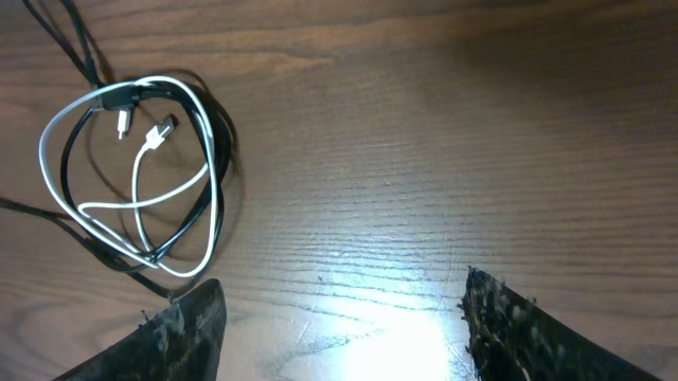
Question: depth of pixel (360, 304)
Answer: about 23.7 centimeters

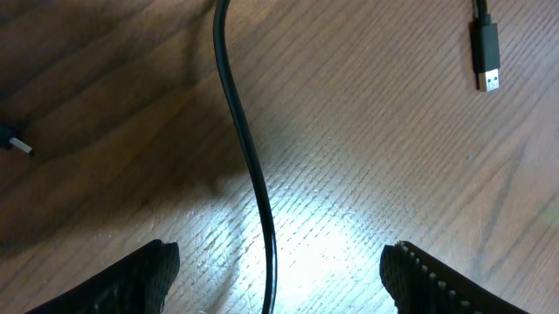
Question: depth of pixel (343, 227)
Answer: about 15.9 centimeters

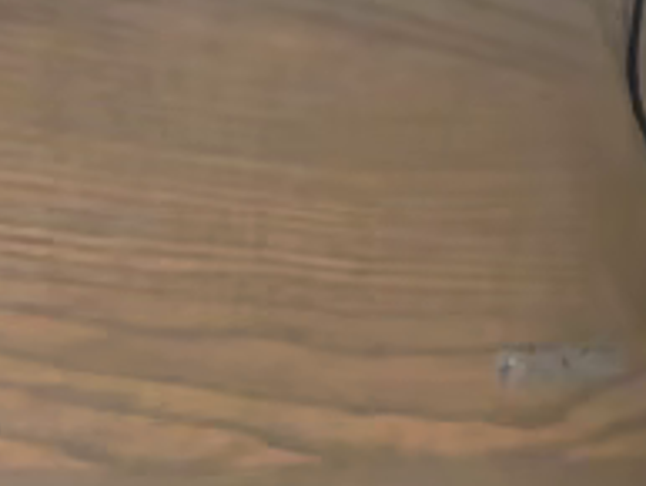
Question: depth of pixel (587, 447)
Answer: about 55.9 centimeters

